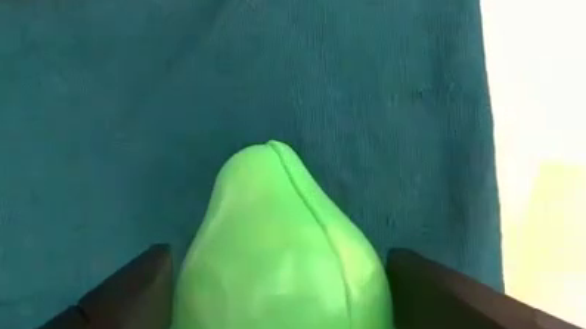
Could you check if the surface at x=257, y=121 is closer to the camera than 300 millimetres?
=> Yes.
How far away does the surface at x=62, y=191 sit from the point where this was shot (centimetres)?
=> About 12.4 centimetres.
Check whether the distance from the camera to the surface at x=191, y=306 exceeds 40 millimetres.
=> Yes.
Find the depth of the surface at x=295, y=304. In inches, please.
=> About 3.5 inches.
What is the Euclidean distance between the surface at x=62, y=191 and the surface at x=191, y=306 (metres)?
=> About 0.057 metres.
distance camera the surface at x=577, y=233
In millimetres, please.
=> About 136 millimetres.
